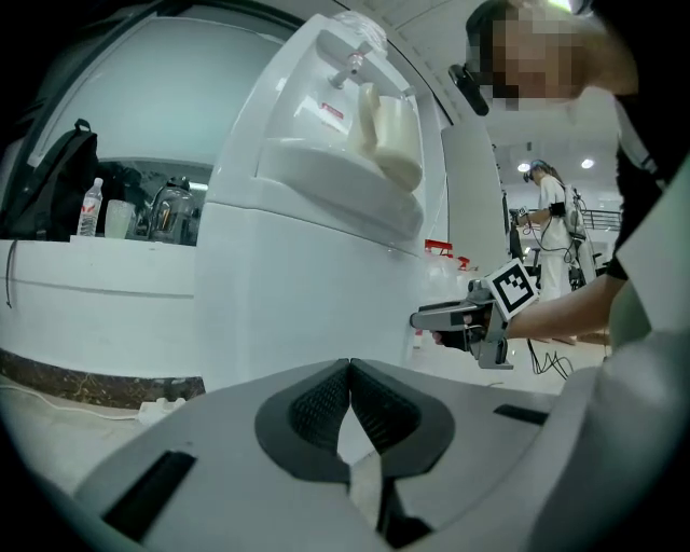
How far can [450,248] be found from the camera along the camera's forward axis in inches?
19.09

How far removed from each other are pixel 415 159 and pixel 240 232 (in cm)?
15.8

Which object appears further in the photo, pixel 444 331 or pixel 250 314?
pixel 444 331

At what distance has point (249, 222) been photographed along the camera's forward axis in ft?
0.318

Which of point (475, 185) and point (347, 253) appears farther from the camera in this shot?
point (475, 185)

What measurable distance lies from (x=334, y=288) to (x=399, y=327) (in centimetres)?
12.9

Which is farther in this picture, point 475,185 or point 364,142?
point 475,185

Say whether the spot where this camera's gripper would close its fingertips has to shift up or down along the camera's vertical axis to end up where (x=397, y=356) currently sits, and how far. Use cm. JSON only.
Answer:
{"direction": "down", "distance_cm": 6.4}

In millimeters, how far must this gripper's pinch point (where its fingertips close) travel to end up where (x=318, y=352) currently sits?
48

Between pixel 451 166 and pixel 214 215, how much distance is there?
1.662 metres

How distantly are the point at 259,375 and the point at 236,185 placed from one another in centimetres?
14.8

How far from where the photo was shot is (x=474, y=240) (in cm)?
97.6

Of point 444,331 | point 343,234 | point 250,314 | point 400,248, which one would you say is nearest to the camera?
point 250,314

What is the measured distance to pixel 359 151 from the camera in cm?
11.8

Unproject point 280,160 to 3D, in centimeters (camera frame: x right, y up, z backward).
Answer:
(-4.8, 8.5, -9.8)

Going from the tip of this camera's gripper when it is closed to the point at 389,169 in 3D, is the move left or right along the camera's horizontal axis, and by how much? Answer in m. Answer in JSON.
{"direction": "right", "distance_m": 0.030}

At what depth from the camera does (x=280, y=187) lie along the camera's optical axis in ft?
0.345

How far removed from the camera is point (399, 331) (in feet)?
0.728

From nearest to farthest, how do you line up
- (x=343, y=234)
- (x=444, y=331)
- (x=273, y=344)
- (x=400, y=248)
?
(x=273, y=344) < (x=343, y=234) < (x=400, y=248) < (x=444, y=331)

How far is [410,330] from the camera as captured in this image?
0.245 m

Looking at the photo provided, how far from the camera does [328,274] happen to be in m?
0.144

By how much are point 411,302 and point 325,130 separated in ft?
0.859

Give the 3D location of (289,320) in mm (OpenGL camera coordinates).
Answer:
(-48, -36, -128)

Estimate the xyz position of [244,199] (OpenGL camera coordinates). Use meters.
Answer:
(-0.069, 0.052, -0.092)

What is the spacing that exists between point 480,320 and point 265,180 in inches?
11.75

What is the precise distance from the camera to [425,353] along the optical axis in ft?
1.500

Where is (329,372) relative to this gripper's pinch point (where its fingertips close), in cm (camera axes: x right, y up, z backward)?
(-1.8, -0.1, 2.5)
